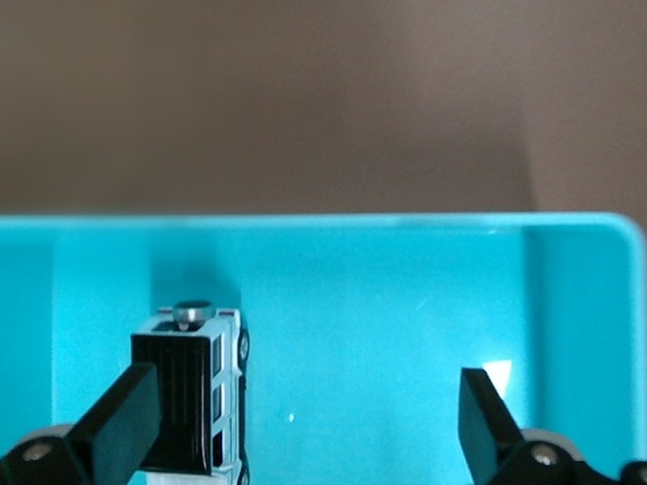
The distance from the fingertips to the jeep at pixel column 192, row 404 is 4.0 in.
